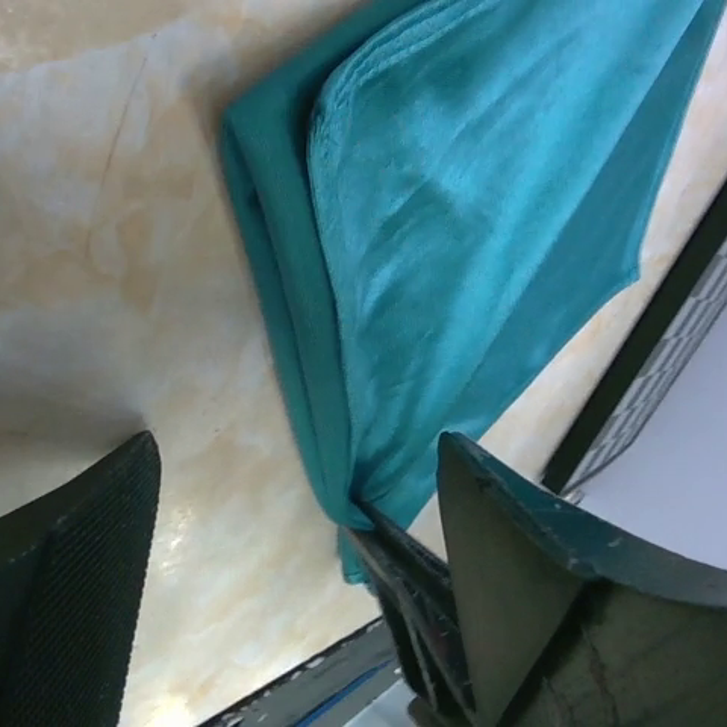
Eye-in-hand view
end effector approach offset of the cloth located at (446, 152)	6.6cm
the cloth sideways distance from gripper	right: 3.7cm
